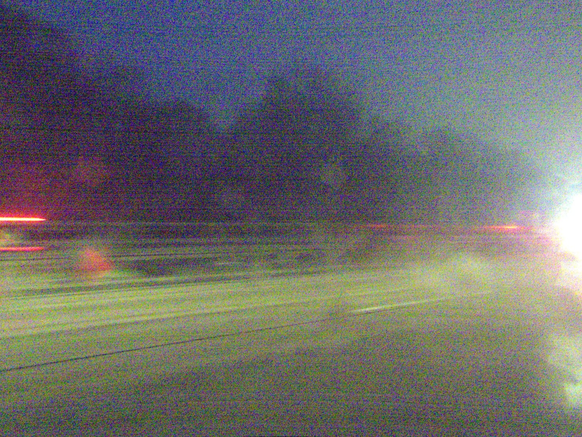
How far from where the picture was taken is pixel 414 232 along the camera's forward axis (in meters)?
14.8

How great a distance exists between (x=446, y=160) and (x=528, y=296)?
62.0 m

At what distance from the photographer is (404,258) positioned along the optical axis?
13267 millimetres

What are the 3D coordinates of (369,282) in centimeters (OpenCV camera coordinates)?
(181, 141, 830)

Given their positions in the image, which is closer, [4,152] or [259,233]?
[259,233]

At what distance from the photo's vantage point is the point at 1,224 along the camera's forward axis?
9.26 m

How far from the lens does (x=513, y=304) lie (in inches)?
250

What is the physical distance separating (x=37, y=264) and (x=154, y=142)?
60.9 metres

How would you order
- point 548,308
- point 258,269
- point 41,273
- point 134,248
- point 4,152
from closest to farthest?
point 548,308 < point 41,273 < point 134,248 < point 258,269 < point 4,152

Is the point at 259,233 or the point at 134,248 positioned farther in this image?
the point at 259,233

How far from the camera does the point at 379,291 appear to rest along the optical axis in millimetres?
7281

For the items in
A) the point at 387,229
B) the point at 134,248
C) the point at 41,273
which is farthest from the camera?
the point at 387,229

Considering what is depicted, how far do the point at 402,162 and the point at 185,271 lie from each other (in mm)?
49215

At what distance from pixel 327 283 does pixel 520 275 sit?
550 cm

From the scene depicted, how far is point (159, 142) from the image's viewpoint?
64.4 metres

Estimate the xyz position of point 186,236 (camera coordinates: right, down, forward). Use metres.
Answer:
(-2.91, 0.49, 9.94)

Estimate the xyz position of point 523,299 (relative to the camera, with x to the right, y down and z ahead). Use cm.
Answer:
(434, 146, 675)

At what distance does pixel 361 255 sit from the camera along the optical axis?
12823mm

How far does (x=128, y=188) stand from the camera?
5327 cm

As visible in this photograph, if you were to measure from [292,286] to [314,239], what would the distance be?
14.3ft

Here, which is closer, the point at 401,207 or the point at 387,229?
the point at 387,229

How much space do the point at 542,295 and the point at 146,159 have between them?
65912 millimetres

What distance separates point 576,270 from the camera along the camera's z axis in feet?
35.5
